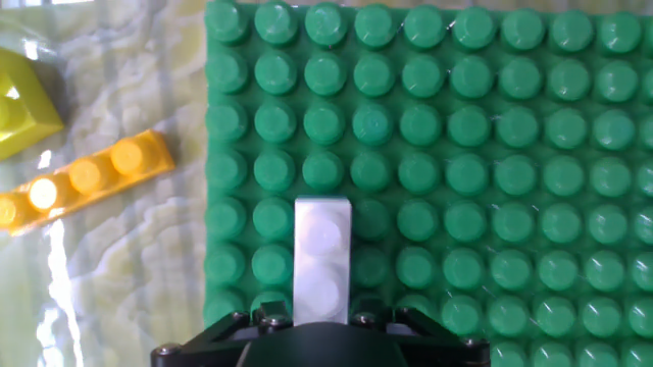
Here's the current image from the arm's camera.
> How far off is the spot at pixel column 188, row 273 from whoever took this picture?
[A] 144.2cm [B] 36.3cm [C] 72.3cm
B
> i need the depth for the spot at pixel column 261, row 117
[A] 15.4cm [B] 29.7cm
B
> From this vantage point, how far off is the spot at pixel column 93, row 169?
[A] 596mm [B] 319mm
B
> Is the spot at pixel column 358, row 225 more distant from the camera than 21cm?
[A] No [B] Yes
B
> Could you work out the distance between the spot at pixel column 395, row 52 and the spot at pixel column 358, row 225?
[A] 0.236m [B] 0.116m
B
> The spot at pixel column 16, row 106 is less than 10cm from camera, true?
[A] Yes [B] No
B
